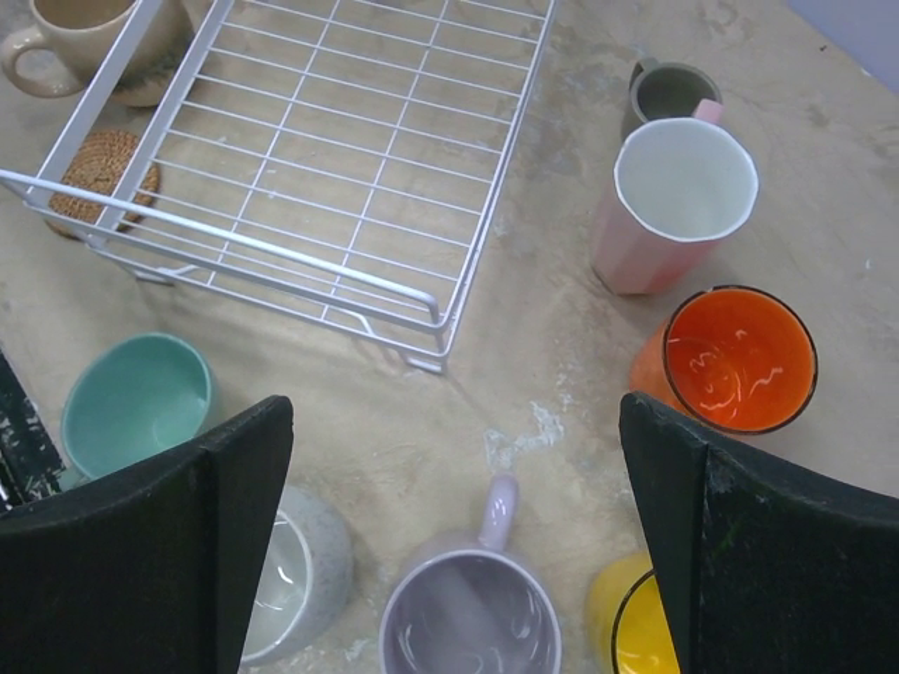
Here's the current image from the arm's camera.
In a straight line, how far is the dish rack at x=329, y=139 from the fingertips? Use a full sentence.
The gap from the gripper tips to the dish rack at x=329, y=139 is around 37.2 cm.

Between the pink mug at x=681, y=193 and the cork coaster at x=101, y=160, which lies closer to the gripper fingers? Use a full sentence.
Looking at the pink mug at x=681, y=193 and the cork coaster at x=101, y=160, the one closer to the robot's fingers is the pink mug.

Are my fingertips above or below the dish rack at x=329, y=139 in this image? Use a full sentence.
The fingertips appear below the dish rack at x=329, y=139 in the image.

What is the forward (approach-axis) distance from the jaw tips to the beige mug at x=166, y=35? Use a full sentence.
The approach depth from the fingertips to the beige mug at x=166, y=35 is about 35.6 cm.

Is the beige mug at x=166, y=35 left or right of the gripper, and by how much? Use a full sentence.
The lateral offset of the beige mug at x=166, y=35 from the gripper fingertips is 21.8 cm to the left.

